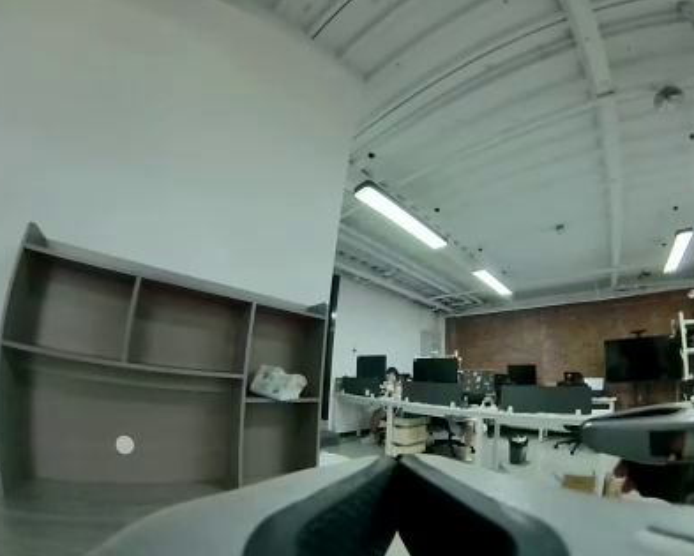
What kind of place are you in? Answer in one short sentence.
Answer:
I'm in an open-plan office.
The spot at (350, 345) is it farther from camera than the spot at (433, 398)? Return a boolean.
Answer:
True
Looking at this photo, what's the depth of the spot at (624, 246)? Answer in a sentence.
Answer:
Looking through the camera, the spot at (624, 246) is about 8.1ft away.
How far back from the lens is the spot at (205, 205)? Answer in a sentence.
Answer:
In this image, the depth of the spot at (205, 205) is roughly 2.8ft.
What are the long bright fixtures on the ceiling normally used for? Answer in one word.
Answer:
Lighting
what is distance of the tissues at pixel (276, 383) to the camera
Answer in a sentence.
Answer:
The camera sees the tissues at pixel (276, 383) at a depth of 2.4ft.
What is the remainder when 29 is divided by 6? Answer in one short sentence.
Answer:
The remainder is 5.
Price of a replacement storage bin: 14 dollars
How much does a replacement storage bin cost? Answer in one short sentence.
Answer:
A replacement storage bin costs 14 dollars.
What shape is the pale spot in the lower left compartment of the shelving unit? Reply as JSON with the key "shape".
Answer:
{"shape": "circle"}
